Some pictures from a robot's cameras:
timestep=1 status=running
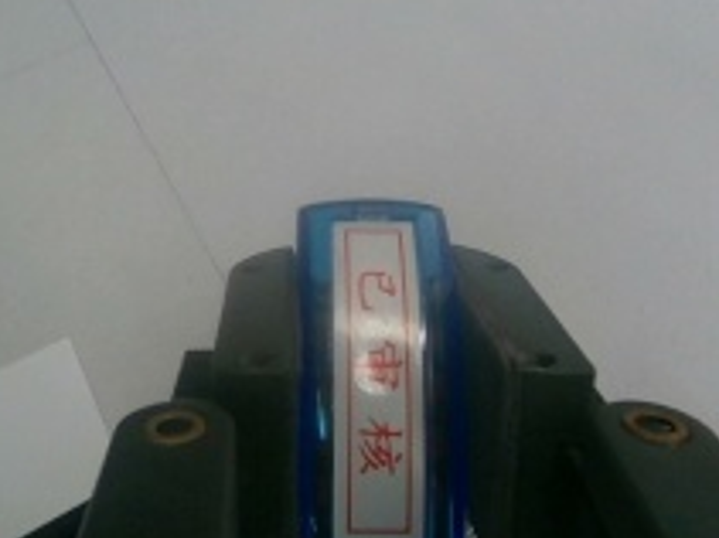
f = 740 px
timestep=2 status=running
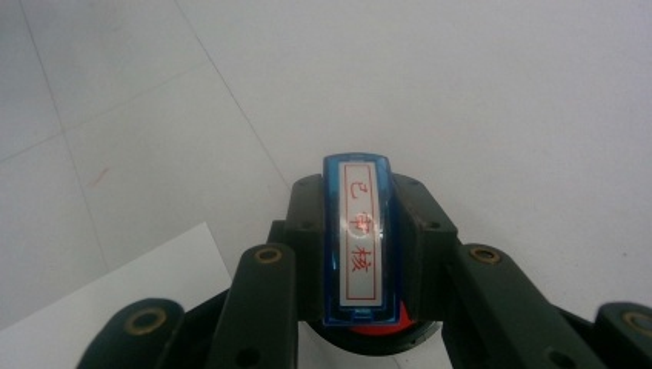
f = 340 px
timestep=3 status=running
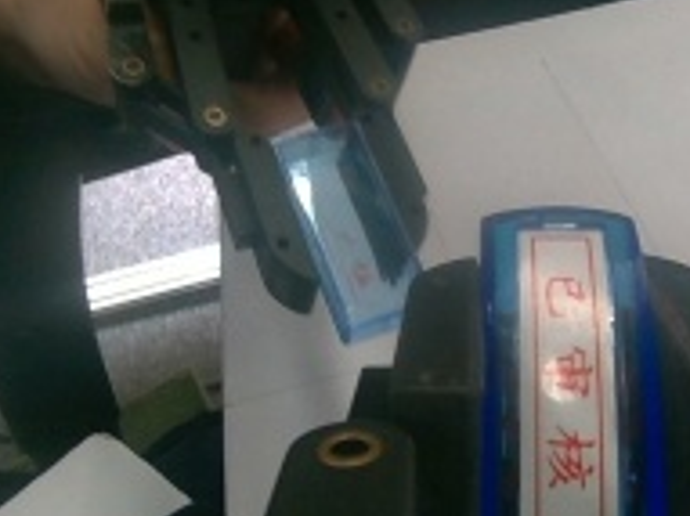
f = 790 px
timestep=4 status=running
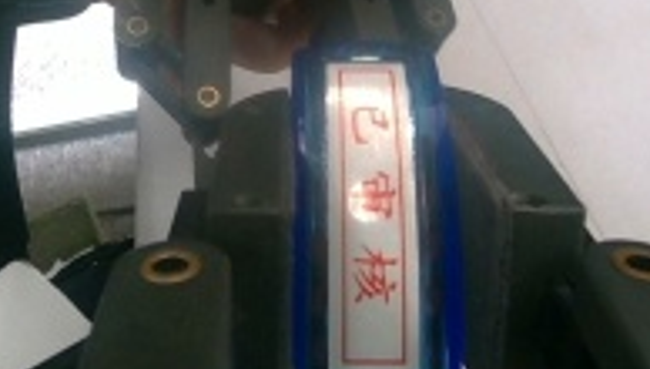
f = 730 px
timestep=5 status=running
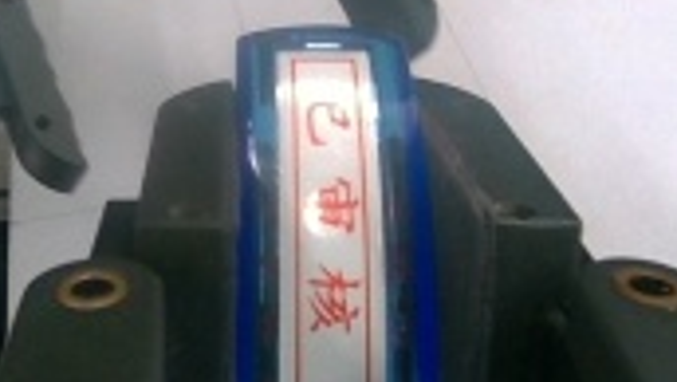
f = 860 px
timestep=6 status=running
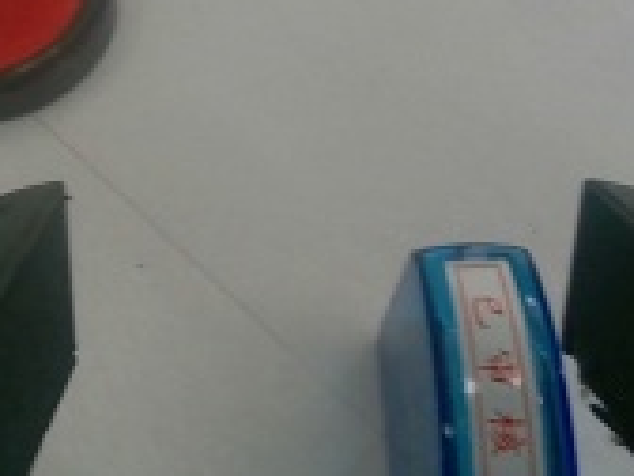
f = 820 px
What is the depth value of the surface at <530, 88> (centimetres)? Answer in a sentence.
That's 21.4 cm.
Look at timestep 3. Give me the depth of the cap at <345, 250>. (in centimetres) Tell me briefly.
Roughly 18.8 cm from the viewpoint.
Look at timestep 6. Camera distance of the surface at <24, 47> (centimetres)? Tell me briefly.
Approximately 20.3 cm.
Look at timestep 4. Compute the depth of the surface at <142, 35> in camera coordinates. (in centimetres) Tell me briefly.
15.9 cm or so.
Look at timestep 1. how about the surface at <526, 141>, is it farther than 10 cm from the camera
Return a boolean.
True
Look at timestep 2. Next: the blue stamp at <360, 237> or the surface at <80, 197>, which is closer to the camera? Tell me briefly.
The blue stamp at <360, 237>, by the look of it.
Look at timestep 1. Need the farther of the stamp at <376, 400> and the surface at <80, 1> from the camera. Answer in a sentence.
The surface at <80, 1> is more distant.
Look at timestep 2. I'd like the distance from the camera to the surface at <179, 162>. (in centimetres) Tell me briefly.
17.4 cm or so.
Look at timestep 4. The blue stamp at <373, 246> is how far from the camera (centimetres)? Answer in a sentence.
I'd say 8.5 cm.
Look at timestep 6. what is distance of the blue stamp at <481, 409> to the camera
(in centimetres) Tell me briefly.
About 12.3 cm.
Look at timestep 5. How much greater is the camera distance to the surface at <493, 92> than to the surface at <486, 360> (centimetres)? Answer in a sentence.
It's 28.9 cm farther away.
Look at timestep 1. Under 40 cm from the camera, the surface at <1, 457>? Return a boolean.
True
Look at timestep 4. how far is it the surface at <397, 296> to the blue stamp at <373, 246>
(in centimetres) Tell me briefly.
Best guess: 0.6 cm.
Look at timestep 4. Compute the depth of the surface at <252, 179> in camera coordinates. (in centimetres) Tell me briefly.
8.1 cm, roughly.
